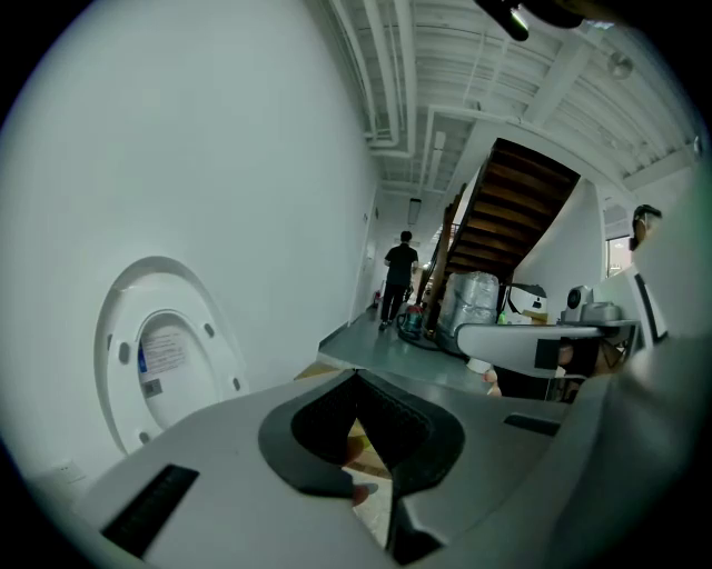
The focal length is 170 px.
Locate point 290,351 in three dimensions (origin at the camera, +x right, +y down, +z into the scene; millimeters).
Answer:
(-425, 446, 1042)

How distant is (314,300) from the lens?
123.6 centimetres

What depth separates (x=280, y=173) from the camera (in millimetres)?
665

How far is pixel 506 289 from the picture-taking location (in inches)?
74.38

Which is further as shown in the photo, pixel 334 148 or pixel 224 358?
pixel 334 148

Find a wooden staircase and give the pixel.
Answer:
(506, 210)

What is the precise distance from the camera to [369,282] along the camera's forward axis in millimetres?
3032

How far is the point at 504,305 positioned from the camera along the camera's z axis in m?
1.84

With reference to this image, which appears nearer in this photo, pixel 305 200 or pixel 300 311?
pixel 305 200

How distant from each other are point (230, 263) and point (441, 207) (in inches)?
134.67

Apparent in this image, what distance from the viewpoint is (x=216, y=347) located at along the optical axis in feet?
1.40

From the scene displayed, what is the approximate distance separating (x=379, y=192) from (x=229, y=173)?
2557 millimetres

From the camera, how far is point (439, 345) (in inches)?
82.49

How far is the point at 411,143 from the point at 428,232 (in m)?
2.54

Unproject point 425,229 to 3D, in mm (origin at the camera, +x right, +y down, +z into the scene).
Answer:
(1761, -1392, 3868)

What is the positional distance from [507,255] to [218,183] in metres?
3.67

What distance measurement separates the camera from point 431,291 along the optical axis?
2.87 metres

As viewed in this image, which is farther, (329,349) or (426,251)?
(426,251)
